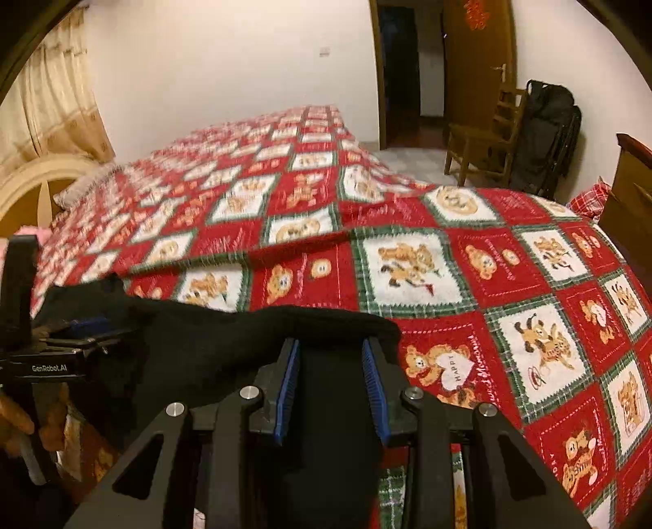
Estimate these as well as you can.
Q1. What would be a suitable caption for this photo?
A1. A gripper holds dark fabric over a bed with a patterned cover in a bedroom.

Q2. I want to know how far the wooden chair near (481, 138) is from the surface at (450, 411). Use millimetres. Return JSON.
A2. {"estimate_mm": 1754}

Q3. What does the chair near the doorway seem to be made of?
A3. It seems to be made of wood.

Q4. I'm wondering how far the surface at (414, 236) is from the surface at (346, 492). Use millimetres. Return JSON.
A4. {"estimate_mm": 205}

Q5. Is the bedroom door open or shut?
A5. The bedroom door is open.

